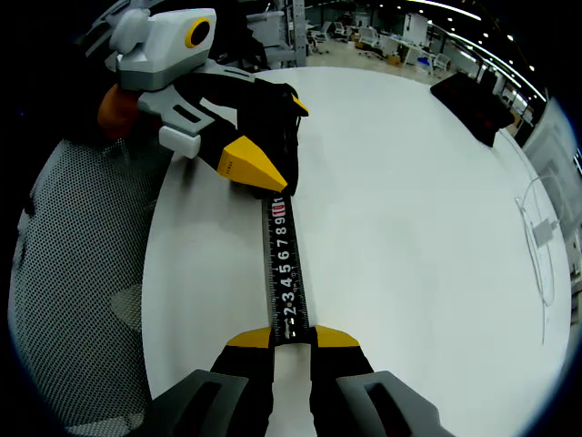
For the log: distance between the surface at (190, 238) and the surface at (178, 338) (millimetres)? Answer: 91 millimetres
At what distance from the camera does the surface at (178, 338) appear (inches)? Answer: 4.7 inches
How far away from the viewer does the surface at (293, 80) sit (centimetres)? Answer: 29.9 centimetres
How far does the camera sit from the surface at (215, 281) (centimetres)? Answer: 14.2 centimetres
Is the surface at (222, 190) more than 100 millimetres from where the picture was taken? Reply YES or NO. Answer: YES
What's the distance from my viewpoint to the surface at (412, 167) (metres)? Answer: 0.185 metres
